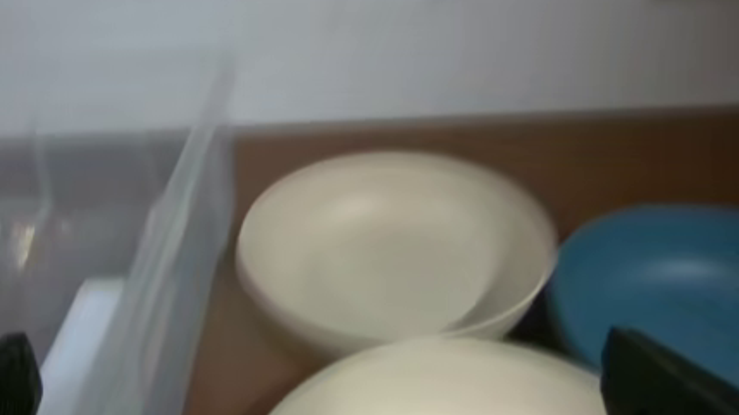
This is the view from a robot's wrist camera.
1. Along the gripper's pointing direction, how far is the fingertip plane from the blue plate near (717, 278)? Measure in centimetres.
~22.2 cm
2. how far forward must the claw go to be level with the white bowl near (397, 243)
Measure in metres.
~0.293 m
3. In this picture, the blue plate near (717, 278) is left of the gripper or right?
Right
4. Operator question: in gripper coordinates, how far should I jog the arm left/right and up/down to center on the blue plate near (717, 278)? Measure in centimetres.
Right 26.4 cm, then down 14.7 cm
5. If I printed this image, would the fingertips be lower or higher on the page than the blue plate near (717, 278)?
Lower
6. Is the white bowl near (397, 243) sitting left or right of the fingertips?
Right
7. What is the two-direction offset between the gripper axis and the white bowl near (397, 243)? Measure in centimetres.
Right 6.9 cm, then down 16.7 cm
